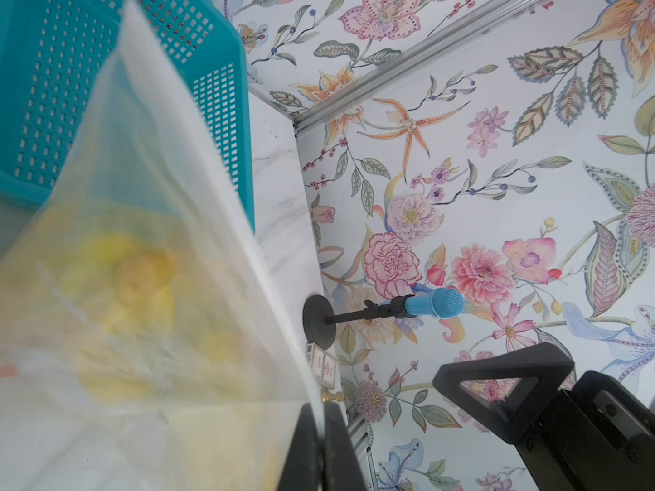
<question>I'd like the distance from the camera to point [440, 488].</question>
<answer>Point [440, 488] sits about 65.7 cm away.</answer>
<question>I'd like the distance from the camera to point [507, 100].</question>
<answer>Point [507, 100] sits about 63.6 cm away.</answer>
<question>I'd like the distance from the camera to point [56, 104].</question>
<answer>Point [56, 104] sits about 32.6 cm away.</answer>
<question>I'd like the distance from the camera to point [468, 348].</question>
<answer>Point [468, 348] sits about 64.7 cm away.</answer>
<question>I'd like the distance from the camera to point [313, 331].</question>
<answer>Point [313, 331] sits about 62.5 cm away.</answer>
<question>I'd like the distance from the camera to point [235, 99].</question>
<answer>Point [235, 99] sits about 45.8 cm away.</answer>
